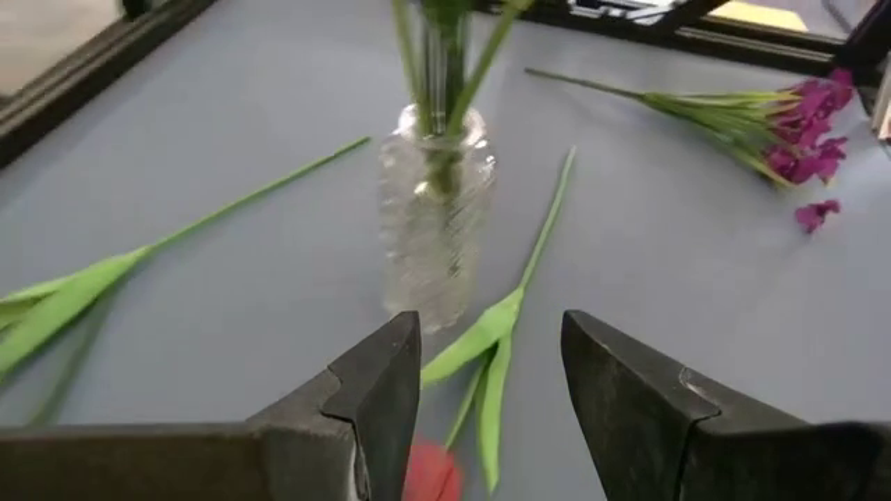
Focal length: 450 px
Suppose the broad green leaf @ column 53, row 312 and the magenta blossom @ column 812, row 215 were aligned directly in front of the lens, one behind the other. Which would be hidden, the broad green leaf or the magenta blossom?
The magenta blossom
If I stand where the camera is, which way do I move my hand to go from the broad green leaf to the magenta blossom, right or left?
Right
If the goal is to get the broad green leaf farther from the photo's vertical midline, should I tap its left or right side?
Right
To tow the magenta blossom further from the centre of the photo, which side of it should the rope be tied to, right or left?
Right
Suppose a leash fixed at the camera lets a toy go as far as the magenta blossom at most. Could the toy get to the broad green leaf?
Yes
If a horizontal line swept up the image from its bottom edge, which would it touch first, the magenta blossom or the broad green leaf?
The broad green leaf
